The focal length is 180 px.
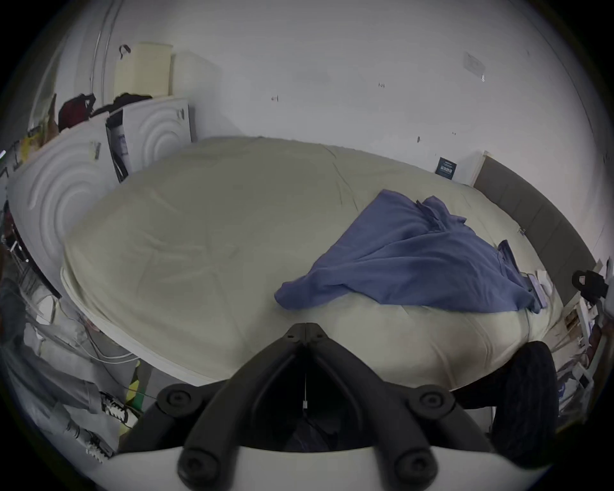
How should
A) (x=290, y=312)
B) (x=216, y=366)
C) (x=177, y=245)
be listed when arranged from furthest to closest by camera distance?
1. (x=177, y=245)
2. (x=290, y=312)
3. (x=216, y=366)

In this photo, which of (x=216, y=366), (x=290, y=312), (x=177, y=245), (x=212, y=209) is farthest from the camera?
(x=212, y=209)

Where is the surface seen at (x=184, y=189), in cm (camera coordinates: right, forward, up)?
(-42.3, 51.9, 19.8)

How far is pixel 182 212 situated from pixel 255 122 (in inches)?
37.48

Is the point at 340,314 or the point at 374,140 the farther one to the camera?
the point at 374,140

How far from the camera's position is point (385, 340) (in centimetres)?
21.0

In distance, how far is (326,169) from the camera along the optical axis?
0.663 metres

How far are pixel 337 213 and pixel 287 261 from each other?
18.9 centimetres

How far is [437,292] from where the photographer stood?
0.254m

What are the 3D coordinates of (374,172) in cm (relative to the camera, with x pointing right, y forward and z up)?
(28.5, 69.1, 30.9)

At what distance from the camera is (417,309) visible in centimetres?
24.4

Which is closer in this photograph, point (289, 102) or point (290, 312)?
point (290, 312)

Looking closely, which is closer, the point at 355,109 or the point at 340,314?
the point at 340,314

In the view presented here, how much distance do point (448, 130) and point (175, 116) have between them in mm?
1880

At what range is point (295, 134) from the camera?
1058 millimetres

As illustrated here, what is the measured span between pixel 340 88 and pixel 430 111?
63.1 cm

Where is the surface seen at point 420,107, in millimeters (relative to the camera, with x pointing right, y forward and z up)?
(750, 808, 918)

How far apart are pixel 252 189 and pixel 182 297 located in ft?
1.222

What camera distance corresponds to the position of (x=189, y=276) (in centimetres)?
26.6

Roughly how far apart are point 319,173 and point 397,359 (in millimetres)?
605

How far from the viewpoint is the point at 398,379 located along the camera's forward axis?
16.9 centimetres

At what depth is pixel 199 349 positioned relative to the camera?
0.593 ft

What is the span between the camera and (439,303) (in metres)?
0.247
